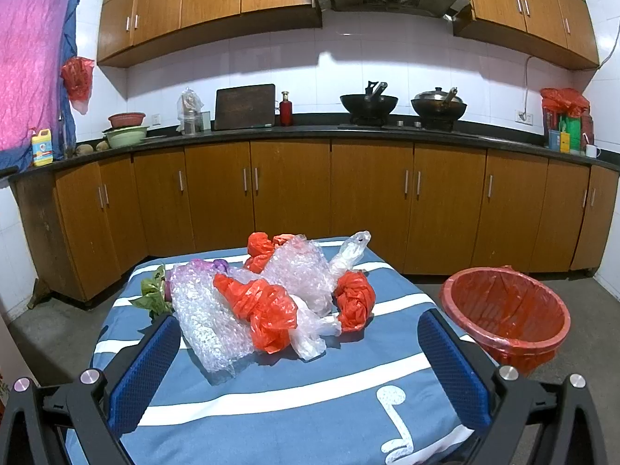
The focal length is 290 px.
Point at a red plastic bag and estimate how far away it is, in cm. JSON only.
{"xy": [355, 295], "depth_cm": 39.5}
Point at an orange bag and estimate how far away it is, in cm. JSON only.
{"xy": [260, 247], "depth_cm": 49.3}
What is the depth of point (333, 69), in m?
1.587
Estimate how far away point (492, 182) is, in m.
1.130
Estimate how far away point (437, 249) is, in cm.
130.5
